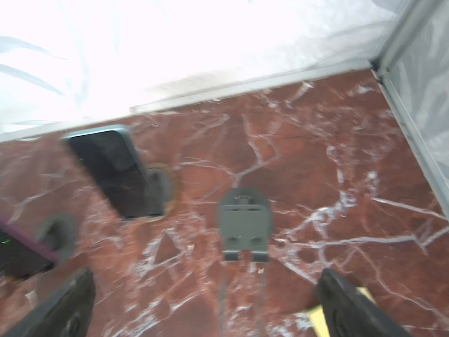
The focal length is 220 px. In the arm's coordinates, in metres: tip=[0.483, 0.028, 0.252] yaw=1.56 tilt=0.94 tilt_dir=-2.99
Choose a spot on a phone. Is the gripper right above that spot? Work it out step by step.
Phone: pixel (102, 147)
Where the gripper would land: (239, 270)
Error right in the picture: about -0.124 m
Error up in the picture: about 0.112 m
Picture right, in the arm's axes = (cos(yaw), sin(yaw)) = (cos(1.56), sin(1.56)) = (0.011, 1.000)
Picture up, in the arm's axes = (-sin(yaw), cos(yaw)) = (-1.000, 0.011)
Move = error right * picture right + error up * picture up = -0.124 * (0.011, 1.000) + 0.112 * (-1.000, 0.011) = (-0.113, -0.123) m
Goal = tip + move = (0.483, 0.028) + (-0.113, -0.123) = (0.370, -0.095) m
Length of the move = sqrt((-0.113)^2 + (-0.123)^2) = 0.167 m
Lined up (within 0.02 m)? 0.167 >= 0.02, so no
